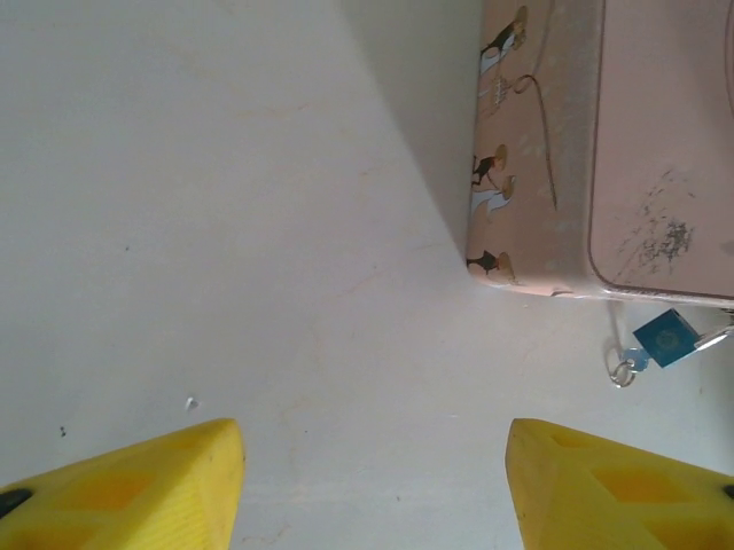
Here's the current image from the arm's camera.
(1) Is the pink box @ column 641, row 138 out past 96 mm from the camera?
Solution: yes
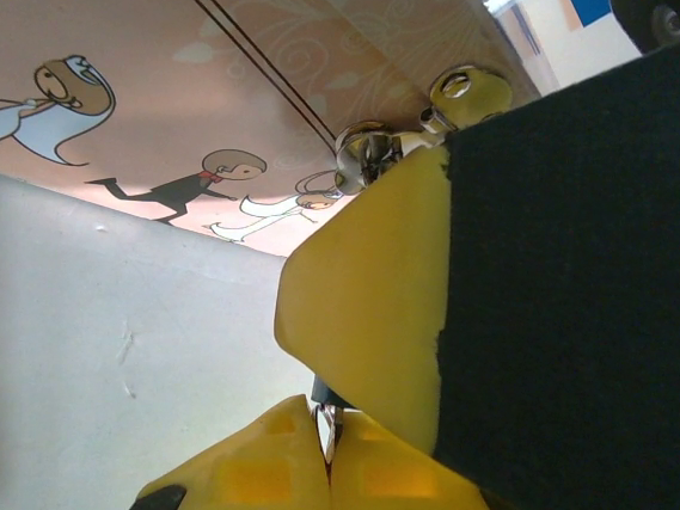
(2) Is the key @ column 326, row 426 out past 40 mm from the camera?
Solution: yes
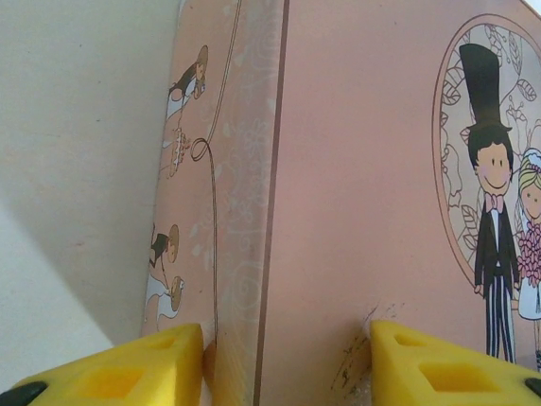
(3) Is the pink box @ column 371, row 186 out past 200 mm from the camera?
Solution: no
